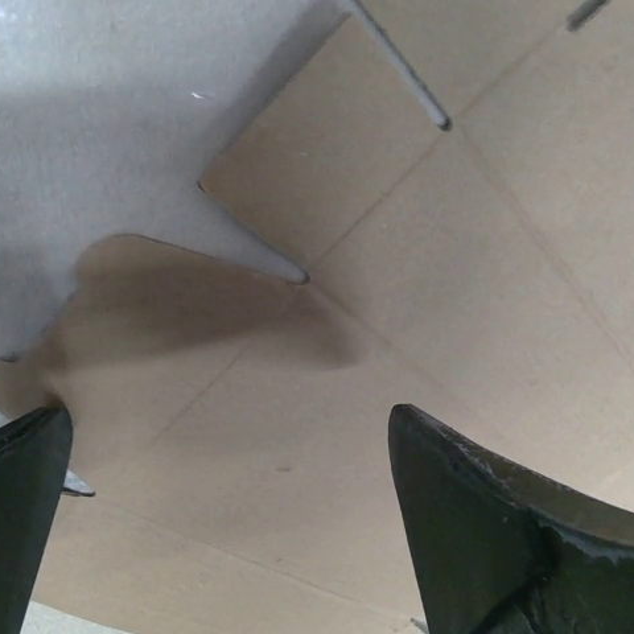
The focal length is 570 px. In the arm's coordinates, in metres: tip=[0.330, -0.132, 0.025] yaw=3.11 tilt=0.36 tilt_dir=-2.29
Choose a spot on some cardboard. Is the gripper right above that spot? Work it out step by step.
Cardboard: at (548, 251)
Where the gripper would land: (217, 389)
Error right in the image ≈ 0.096 m
Error up in the image ≈ 0.034 m
Image right, in the arm's axes = (cos(yaw), sin(yaw)) = (cos(3.11), sin(3.11)) = (-1.000, 0.032)
Image up, in the arm's axes = (-sin(yaw), cos(yaw)) = (-0.032, -1.000)
Move = error right × image right + error up × image up = 0.096 × (-1.000, 0.032) + 0.034 × (-0.032, -1.000) = (-0.097, -0.031) m
Goal = tip + move = (0.330, -0.132) + (-0.097, -0.031) = (0.233, -0.163) m
Distance to move = √((-0.097)² + (-0.031)²) = 0.102 m
Lined up (within 0.02 m)? 0.102 ≥ 0.02, so no
